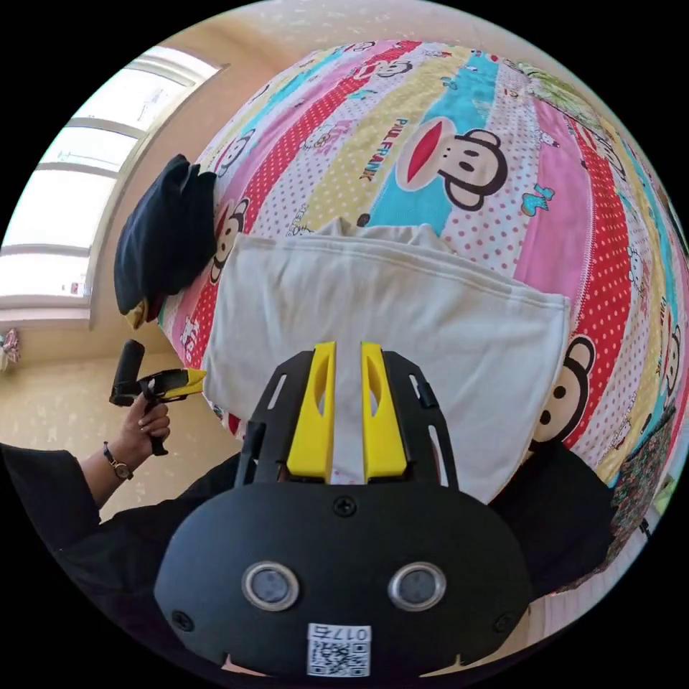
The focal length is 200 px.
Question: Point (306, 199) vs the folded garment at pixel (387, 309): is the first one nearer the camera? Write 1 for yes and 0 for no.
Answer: 0

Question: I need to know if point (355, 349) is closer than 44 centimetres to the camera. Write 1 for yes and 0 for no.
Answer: 1

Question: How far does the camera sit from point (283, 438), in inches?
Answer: Roughly 2.7 inches

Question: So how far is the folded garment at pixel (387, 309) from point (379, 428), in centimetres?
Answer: Roughly 17.6 centimetres

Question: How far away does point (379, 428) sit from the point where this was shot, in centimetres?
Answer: Roughly 7.2 centimetres

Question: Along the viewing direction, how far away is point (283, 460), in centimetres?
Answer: Roughly 6.2 centimetres

